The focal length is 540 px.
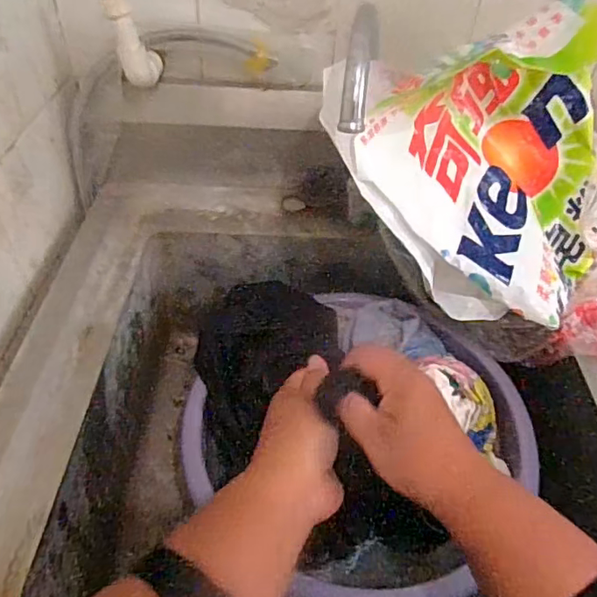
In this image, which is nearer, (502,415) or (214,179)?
(502,415)

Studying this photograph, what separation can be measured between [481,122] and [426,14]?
13.7 centimetres

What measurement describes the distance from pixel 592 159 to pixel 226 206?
408mm

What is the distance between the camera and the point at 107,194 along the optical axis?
0.653 m

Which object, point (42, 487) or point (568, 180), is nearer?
point (42, 487)

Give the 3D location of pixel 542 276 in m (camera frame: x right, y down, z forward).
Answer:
(0.235, -0.022, 0.513)

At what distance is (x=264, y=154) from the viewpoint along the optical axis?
654 millimetres

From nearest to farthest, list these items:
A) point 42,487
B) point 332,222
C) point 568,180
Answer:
point 42,487 < point 568,180 < point 332,222

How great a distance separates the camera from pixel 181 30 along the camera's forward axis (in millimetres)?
576

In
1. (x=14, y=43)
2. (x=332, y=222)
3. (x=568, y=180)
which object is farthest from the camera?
(x=332, y=222)

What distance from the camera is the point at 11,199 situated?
0.518 metres

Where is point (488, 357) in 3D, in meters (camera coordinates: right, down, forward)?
(0.205, 0.063, 0.580)

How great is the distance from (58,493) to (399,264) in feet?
1.306

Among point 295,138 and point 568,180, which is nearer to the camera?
point 568,180

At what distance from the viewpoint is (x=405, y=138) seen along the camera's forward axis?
1.654 feet

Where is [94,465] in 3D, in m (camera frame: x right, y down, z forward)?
(-0.182, 0.148, 0.494)

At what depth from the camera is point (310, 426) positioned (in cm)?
38.3

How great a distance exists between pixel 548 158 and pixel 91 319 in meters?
0.488

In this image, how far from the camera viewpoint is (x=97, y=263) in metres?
0.560

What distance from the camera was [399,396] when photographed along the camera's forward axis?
1.209ft

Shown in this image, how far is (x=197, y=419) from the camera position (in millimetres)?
521

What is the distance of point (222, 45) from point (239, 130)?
98 millimetres

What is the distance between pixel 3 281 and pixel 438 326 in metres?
0.449
